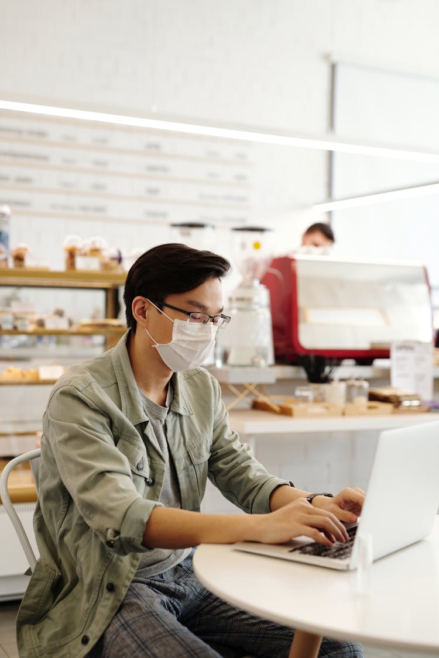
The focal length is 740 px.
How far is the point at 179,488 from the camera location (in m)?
1.77

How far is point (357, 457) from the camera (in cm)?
395

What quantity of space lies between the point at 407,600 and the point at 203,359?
0.82m

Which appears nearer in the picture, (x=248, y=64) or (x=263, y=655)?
(x=263, y=655)

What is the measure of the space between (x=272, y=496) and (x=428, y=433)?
0.48m

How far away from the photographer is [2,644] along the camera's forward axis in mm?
2680

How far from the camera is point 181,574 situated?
1.71 m

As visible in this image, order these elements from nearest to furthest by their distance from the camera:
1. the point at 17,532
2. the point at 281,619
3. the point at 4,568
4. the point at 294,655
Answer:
1. the point at 281,619
2. the point at 294,655
3. the point at 17,532
4. the point at 4,568

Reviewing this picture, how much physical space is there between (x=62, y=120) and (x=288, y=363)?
2.63 metres

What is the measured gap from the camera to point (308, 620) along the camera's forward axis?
3.65 feet

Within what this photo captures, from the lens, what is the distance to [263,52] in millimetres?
5945

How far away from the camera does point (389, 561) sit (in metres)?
1.42

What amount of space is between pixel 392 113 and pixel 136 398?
5467 mm

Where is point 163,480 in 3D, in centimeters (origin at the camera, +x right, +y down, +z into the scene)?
(-13, 35, 171)

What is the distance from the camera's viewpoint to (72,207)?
5.28 m

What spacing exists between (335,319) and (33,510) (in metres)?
1.72

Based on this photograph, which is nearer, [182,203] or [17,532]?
[17,532]

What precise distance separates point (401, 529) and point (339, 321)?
237 cm

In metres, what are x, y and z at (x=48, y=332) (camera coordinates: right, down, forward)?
(-0.75, 0.02, 3.27)

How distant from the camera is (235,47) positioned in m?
5.82

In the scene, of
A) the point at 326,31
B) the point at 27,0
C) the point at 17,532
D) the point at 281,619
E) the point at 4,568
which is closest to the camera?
the point at 281,619

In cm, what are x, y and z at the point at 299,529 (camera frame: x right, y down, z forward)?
(15, 37, 138)

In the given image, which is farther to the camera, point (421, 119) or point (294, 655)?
point (421, 119)
